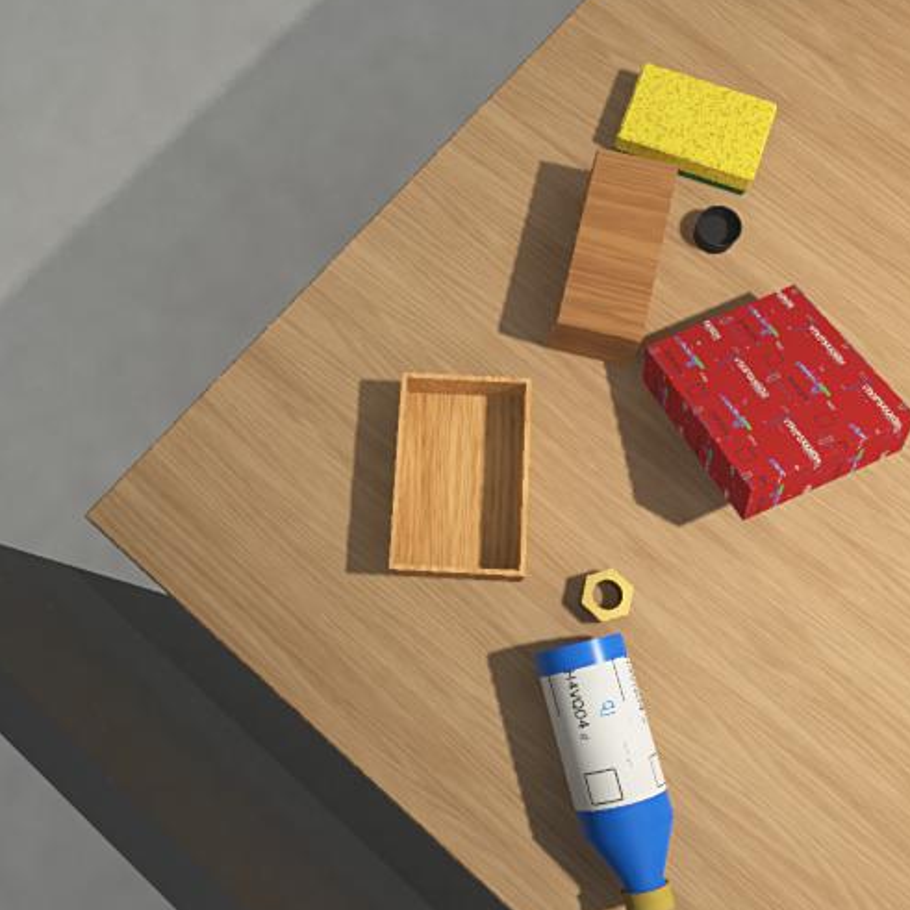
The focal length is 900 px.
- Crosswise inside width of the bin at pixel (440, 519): 8 cm
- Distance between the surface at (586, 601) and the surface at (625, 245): 25 cm
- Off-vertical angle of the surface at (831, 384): 68 degrees
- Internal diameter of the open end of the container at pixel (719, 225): 3 cm
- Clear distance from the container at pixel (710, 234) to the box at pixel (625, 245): 3 cm
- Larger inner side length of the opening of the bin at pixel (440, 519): 13 cm
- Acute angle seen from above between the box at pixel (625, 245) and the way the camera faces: 11 degrees
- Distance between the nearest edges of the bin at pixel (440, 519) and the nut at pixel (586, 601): 4 cm
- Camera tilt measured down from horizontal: 76 degrees
